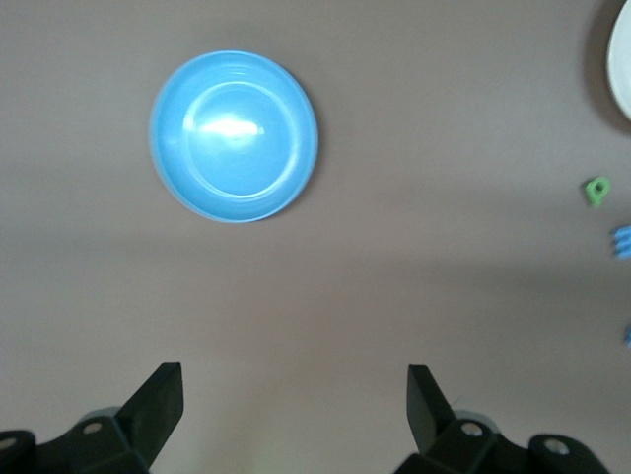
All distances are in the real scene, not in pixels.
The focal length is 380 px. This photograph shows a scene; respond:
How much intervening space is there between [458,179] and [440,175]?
2.4cm

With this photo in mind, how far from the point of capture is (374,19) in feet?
1.438

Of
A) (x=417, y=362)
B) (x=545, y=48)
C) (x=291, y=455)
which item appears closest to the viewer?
(x=545, y=48)

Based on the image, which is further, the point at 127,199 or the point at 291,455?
the point at 291,455

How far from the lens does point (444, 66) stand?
1.465ft

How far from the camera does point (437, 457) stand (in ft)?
0.288

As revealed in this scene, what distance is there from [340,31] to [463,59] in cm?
14.8

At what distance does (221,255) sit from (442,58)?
1.204 ft

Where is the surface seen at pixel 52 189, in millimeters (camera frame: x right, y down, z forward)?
(-354, -69, 504)

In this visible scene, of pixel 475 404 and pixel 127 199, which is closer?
pixel 127 199

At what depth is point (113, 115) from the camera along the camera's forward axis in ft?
1.570

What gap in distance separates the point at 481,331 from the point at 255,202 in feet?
1.150

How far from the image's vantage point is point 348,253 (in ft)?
1.656

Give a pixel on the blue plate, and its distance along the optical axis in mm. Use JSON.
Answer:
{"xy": [234, 136], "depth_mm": 472}

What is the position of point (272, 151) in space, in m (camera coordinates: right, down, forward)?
(-0.057, -0.111, 0.474)

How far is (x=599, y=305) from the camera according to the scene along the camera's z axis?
50.7cm

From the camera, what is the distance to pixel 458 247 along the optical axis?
496 millimetres

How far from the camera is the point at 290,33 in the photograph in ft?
1.464
